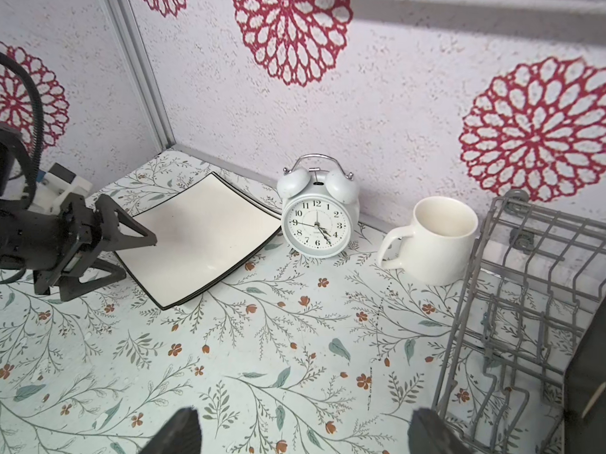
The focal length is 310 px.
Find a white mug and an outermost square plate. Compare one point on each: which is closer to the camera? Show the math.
White mug: at (436, 237), depth ≈ 38.7 cm
Outermost square plate: at (211, 226), depth ≈ 55.0 cm
Comparison: 38.7 < 55.0
Answer: white mug
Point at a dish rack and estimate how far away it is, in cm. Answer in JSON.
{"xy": [548, 259], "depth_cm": 43.6}
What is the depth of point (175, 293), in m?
0.455
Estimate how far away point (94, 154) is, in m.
0.678
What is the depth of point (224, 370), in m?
0.375
